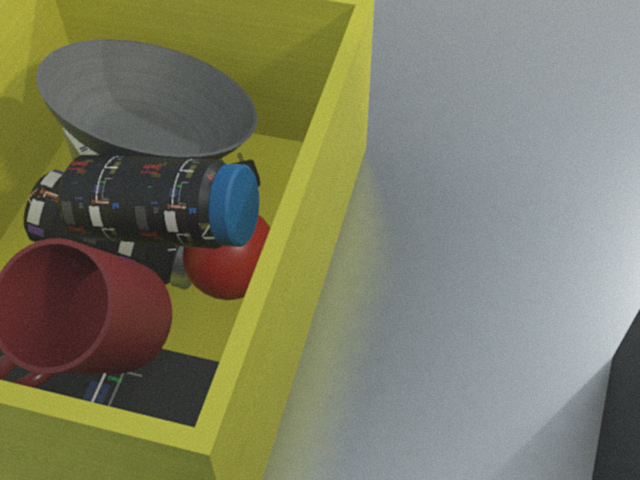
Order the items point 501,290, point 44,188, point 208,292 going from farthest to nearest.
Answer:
point 501,290, point 44,188, point 208,292

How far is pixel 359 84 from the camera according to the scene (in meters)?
0.661

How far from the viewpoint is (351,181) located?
28.70 inches

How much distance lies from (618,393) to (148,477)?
0.329m

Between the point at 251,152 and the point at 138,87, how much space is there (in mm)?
128

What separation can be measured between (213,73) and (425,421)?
34.6 cm

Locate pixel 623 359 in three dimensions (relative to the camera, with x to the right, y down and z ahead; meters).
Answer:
(0.222, 0.087, 0.587)

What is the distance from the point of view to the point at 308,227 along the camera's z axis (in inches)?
22.07

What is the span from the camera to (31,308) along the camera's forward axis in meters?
0.486

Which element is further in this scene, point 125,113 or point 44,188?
point 125,113

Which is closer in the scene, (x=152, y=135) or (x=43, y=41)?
(x=152, y=135)

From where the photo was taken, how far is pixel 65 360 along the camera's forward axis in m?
0.491

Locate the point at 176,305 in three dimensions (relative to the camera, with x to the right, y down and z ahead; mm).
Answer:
(-119, 54, 666)

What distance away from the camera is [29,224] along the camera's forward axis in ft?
2.091

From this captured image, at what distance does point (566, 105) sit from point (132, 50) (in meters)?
0.431

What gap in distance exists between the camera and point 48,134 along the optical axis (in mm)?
755

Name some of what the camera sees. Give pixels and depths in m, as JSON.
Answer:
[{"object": "mug", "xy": [74, 309], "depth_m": 0.529}, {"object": "bowl", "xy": [145, 100], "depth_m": 0.700}]

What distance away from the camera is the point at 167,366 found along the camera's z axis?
52.4 cm
